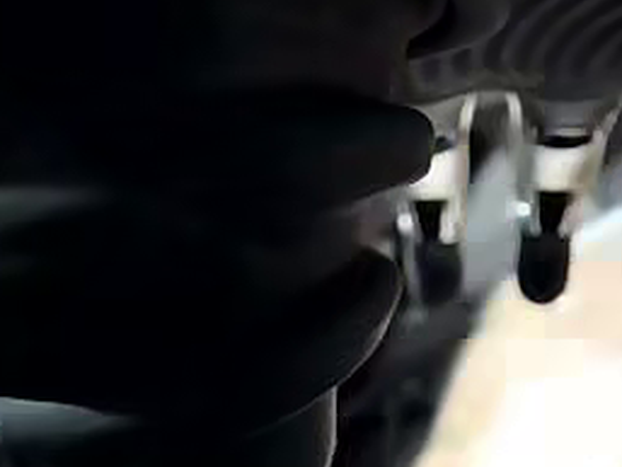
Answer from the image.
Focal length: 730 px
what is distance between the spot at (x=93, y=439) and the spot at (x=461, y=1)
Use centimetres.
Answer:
about 4.4 cm
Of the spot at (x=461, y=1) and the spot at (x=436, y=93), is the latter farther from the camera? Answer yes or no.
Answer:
yes
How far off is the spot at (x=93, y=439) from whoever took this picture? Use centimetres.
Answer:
about 5.5 cm
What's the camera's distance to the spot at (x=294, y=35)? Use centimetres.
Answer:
about 5.3 cm
